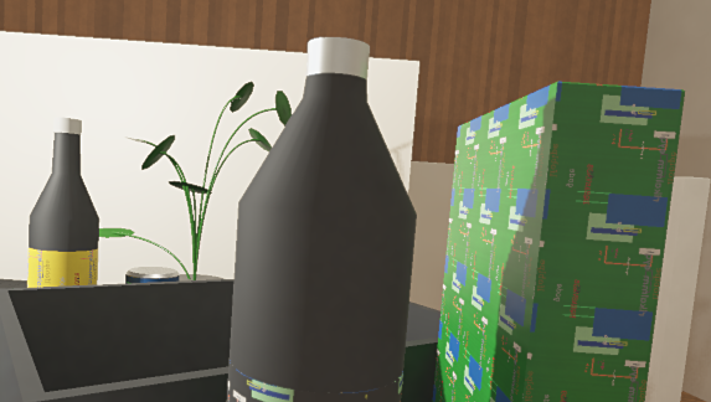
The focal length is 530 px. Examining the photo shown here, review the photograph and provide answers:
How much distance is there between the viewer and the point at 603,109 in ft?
0.85

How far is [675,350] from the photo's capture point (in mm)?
1536

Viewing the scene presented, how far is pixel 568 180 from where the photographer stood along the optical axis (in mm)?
260

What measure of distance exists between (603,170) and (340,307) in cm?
14.1

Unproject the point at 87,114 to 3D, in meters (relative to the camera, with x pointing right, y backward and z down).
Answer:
(-0.559, -1.074, -0.180)

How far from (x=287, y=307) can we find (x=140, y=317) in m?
0.42

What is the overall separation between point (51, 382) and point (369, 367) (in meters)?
0.45

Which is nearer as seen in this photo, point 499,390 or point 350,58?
point 350,58

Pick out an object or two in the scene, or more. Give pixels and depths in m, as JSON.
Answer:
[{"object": "bottle", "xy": [319, 315], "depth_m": 0.221}, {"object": "box", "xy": [551, 308], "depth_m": 0.261}]

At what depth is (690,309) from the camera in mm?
1536

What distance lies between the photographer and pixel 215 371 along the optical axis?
0.33 meters

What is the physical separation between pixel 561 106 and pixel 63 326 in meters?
0.51

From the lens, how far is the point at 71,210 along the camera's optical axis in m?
0.58

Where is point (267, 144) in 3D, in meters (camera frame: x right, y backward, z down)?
(-0.144, -0.856, -0.091)

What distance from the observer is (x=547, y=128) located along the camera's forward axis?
10.39 inches

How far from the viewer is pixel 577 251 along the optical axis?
261 mm
